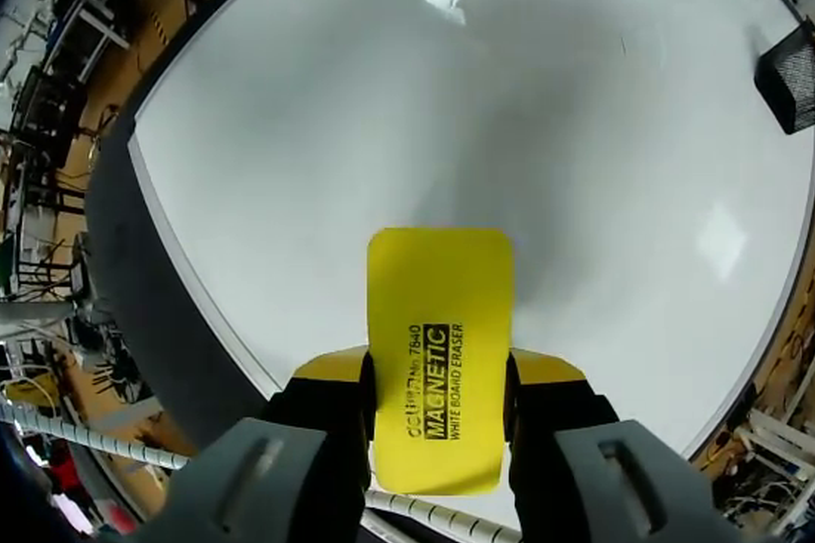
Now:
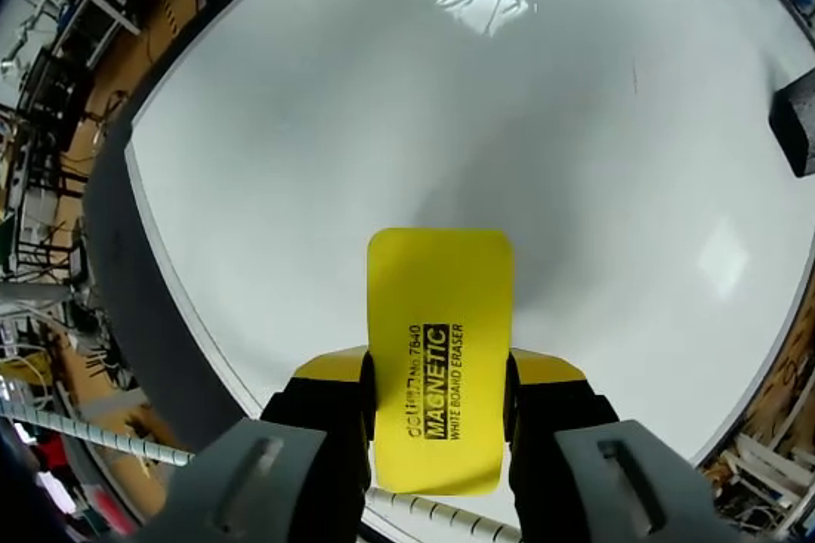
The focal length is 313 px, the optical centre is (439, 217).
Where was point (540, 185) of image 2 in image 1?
[537, 163]
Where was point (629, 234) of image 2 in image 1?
[626, 207]
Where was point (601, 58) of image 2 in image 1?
[588, 42]
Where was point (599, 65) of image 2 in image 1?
[587, 49]
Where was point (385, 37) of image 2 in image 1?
[378, 31]
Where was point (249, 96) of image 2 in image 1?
[246, 94]
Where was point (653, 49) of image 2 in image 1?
[637, 32]
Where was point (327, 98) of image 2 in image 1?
[325, 91]
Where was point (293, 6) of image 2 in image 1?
[286, 6]
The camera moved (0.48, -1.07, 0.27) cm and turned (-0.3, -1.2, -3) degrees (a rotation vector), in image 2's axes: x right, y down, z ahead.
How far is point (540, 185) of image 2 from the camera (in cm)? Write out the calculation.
Same point in image 1: (537, 163)
Lens distortion: small
Without the rotation = (537, 163) rotated by (0.3, 1.2, 3) degrees = (547, 166)
Parallax in y = 166 − 185 = -19 px
Pixels from centre = 166 − 217 = -51 px
Depth = (focal length × move down − pixels from centre × move ahead) ÷ parallax = (313 × (-1.07) − (-51) × 0.27) ÷ (-19) = (-334.91 − (-13.77)) ÷ (-19) = -321.14 ÷ (-19) = 16.9 cm
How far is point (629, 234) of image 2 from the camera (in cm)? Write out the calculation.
Same point in image 1: (626, 207)
Lens distortion: too large to triangulate
Depth ≈ 15.3 cm
